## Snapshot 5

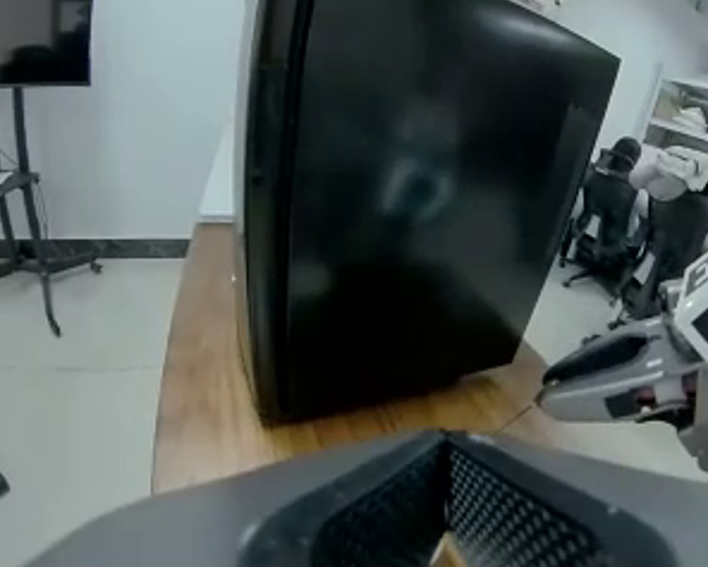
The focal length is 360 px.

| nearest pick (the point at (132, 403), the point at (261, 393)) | The point at (261, 393). |
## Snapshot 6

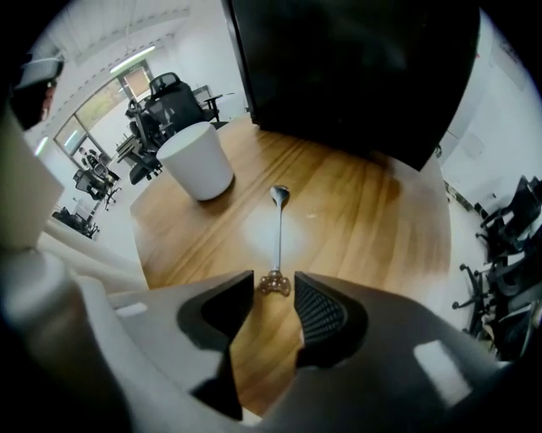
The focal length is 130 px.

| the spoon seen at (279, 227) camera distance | 15 cm. |
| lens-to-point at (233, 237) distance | 15 cm. |
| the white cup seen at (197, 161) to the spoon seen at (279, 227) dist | 13 cm. |
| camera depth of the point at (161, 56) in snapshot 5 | 150 cm. |
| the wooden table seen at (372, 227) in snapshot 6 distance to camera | 13 cm. |
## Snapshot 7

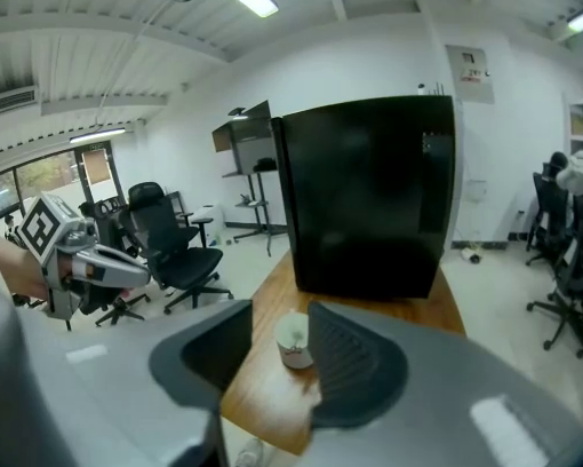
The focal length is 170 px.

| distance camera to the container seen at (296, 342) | 29 cm. |
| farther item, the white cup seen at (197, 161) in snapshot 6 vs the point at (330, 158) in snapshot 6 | The point at (330, 158) in snapshot 6. |
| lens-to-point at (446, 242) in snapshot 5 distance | 36 cm. |
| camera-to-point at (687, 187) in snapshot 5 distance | 108 cm. |
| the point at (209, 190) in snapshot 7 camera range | 290 cm. |
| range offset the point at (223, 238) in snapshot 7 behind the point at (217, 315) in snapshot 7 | 265 cm. |
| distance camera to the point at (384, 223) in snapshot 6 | 13 cm. |
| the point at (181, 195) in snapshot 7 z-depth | 331 cm. |
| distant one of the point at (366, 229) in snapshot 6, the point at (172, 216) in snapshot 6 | The point at (172, 216) in snapshot 6. |
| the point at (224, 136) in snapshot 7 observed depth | 203 cm. |
